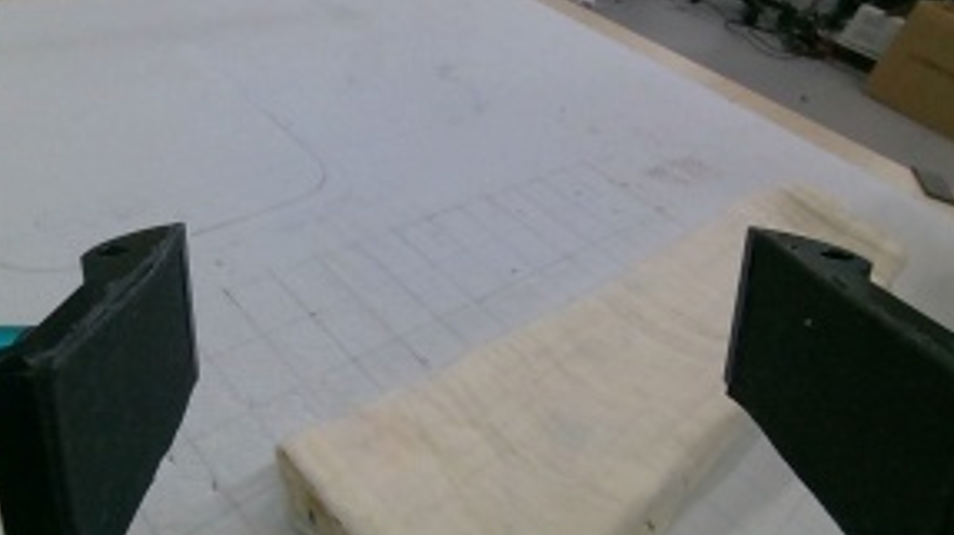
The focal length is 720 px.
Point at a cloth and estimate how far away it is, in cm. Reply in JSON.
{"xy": [493, 490], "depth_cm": 18.2}
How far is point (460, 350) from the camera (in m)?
0.246
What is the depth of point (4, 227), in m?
0.247
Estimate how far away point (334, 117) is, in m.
0.362
